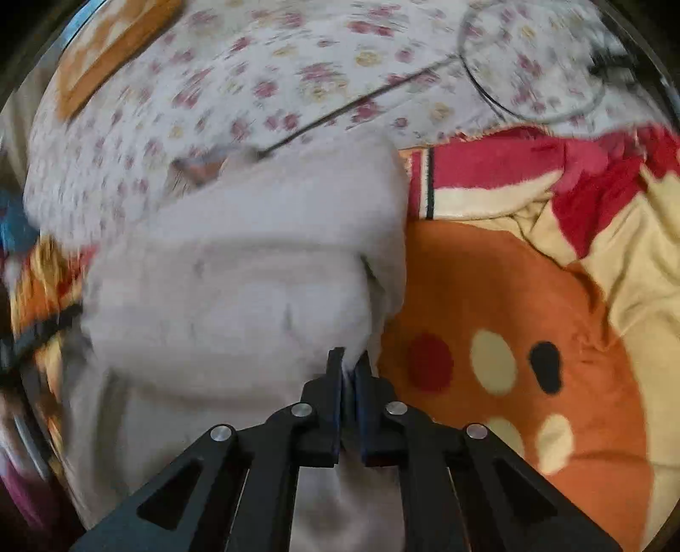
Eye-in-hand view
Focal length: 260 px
Question: From point [267, 101], how far is point [393, 436] in mm? Roughly is fine.
Answer: 326 millimeters

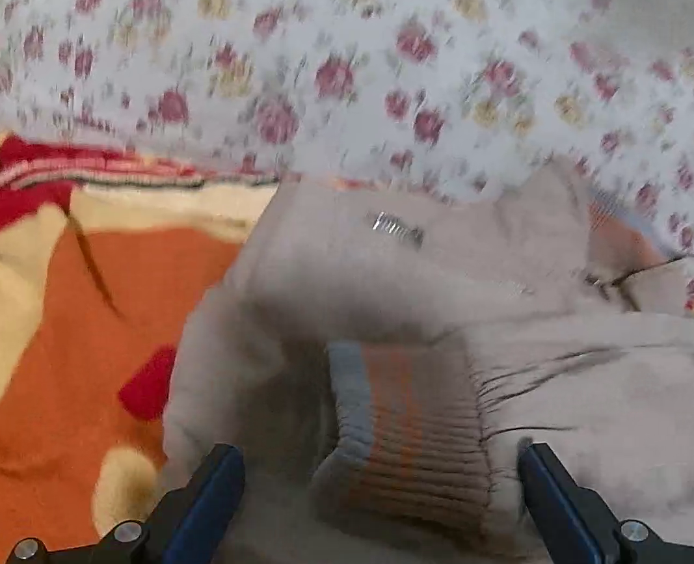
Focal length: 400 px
Question: From point [405, 371], how far is point [463, 118] in mm? Roughly is fine.
Answer: 194 millimeters

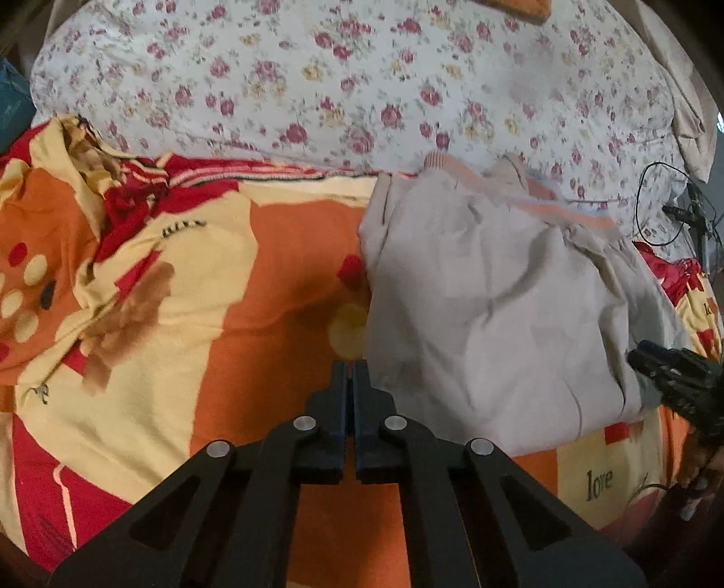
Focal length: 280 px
Question: From point [150, 158], how far is point [378, 144] in mm? Roughly is fine.
Answer: 297 millimeters

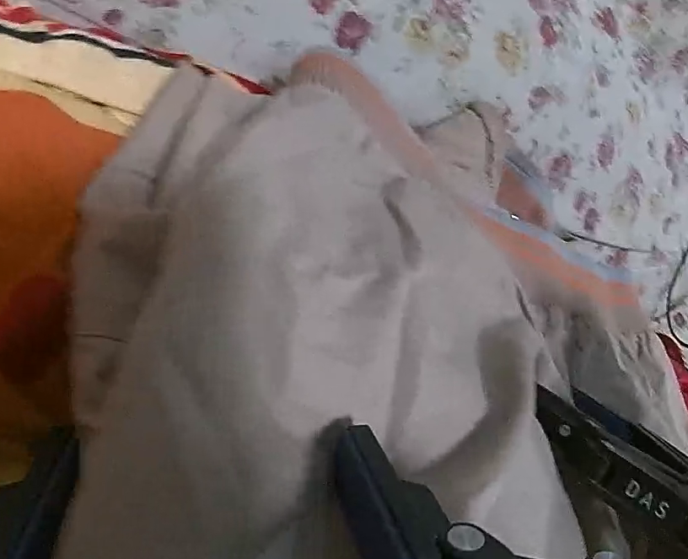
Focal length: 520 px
Question: From point [235, 372], how far is point [15, 254] in mm? Roughly is fine.
Answer: 71 millimeters

